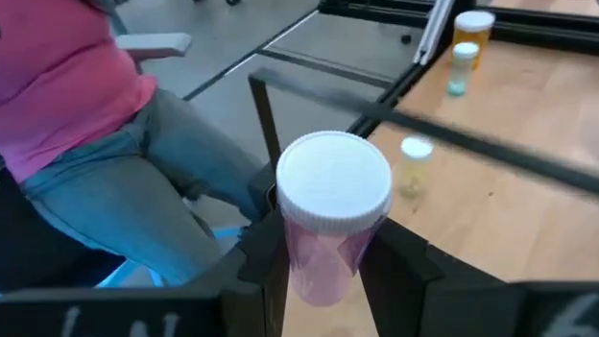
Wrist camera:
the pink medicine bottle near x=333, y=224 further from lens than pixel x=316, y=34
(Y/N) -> N
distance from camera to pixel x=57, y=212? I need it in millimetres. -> I'd say 640 mm.
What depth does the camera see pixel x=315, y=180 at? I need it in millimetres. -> Its depth is about 72 mm.
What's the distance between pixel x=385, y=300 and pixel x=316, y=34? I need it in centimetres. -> Roughly 242.9 cm.
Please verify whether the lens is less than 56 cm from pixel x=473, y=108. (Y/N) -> Y
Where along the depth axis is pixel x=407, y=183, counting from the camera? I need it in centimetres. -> About 31.2 cm.
